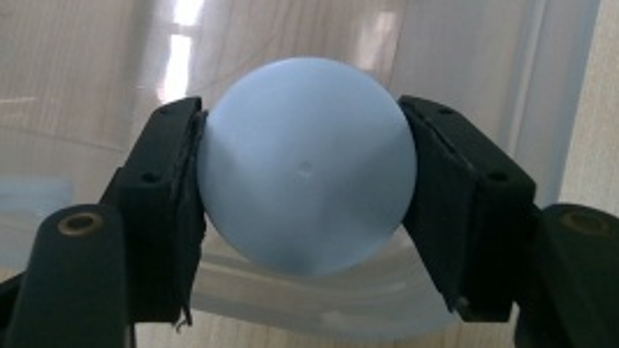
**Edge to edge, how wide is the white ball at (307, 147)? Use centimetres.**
It's about 3.9 cm across.

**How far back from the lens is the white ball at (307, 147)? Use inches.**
Maybe 3.4 in.

